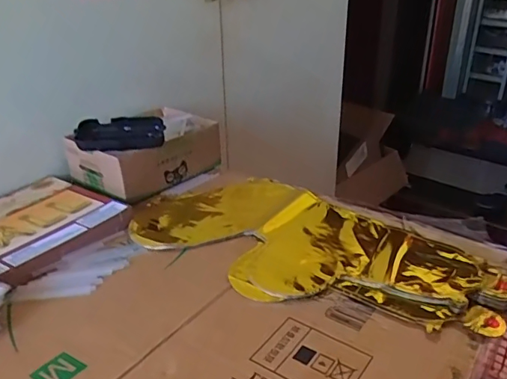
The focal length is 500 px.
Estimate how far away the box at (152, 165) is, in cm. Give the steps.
Endpoints: (71, 177), (220, 134)
Actual size ~ 22.4 cm
Size in the image = sqrt((220 - 71)**2 + (177 - 134)**2) = 155 px
Depth = focal length * actual size / size in the image = 500 * 22.4 / 155 = 72.3 cm
